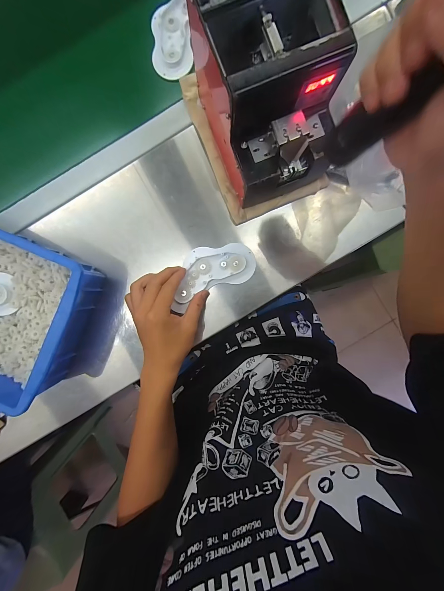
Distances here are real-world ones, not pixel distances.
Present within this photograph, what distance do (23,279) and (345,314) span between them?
1.104 meters

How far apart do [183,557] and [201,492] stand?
1.85 inches

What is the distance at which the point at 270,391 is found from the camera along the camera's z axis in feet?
1.251

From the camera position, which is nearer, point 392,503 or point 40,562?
point 392,503

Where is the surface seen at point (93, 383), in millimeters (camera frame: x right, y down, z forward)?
(-596, 409, 1096)

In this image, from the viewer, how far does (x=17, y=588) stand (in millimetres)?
647

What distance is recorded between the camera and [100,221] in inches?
15.34

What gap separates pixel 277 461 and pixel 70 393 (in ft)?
3.478

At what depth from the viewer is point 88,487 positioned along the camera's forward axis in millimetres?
1234

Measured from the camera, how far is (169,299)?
1.041ft

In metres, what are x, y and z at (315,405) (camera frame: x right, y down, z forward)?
(0.136, 0.161, 0.343)

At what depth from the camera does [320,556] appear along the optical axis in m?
0.171

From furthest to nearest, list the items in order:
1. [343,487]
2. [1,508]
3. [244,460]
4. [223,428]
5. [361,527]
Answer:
[1,508] → [223,428] → [244,460] → [343,487] → [361,527]

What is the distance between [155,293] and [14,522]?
33.76 inches

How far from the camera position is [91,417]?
3.442 ft

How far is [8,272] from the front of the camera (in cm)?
35.0

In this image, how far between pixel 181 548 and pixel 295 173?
0.408m

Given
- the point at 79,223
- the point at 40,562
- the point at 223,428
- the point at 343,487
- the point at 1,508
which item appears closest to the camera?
the point at 343,487

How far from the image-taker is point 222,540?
19.9 centimetres

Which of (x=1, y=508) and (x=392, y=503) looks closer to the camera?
(x=392, y=503)

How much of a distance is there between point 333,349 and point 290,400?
228 millimetres

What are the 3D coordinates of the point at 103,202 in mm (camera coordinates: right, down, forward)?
(-192, -151, 382)

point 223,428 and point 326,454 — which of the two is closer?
point 326,454
